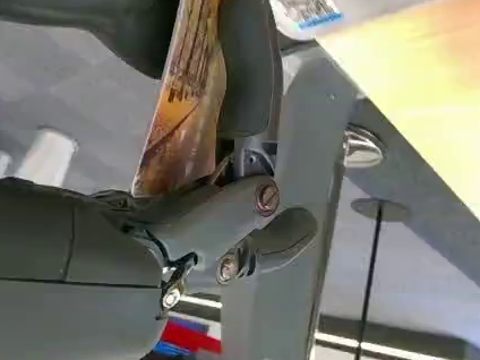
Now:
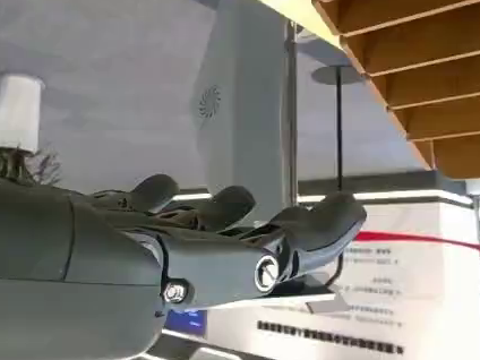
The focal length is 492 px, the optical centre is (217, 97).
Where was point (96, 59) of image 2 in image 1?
[136, 135]
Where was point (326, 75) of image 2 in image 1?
[369, 207]
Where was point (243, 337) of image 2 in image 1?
out of view
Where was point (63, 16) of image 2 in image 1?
[116, 85]
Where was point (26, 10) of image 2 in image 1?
[82, 71]
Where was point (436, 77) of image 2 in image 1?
out of view
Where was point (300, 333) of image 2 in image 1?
out of view
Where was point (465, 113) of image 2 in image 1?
out of view
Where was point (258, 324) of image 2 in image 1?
out of view
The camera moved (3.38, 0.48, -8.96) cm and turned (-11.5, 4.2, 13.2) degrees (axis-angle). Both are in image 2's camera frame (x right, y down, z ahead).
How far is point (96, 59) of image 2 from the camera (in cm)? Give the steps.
Match in image 1: (136, 135)
Lens distortion: small
Corrected for the turn = (136, 135) rotated by (11.5, -4.2, -13.2) degrees = (98, 59)
Shift in x = 98 − 96 = 2 px, too small to triangulate
Depth ≈ 257.7 cm
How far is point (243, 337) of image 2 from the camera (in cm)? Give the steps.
Match in image 1: out of view, so can't triangulate
Depth ≈ 574.5 cm
